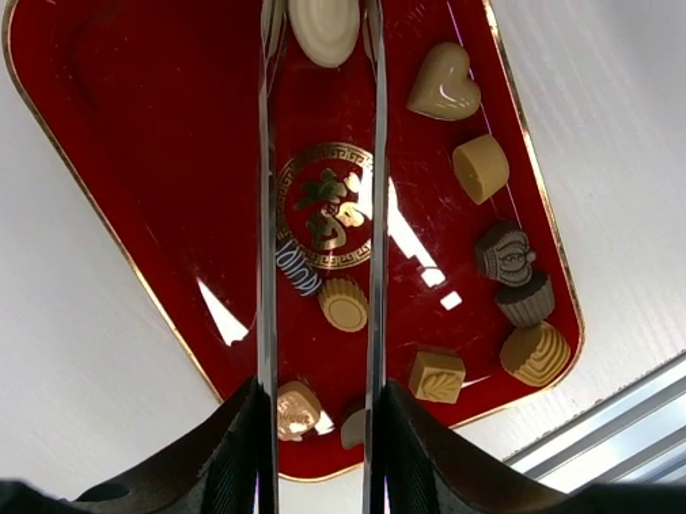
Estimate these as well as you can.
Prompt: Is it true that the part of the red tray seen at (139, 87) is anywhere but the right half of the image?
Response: Yes

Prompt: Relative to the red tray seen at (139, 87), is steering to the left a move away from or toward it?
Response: Toward

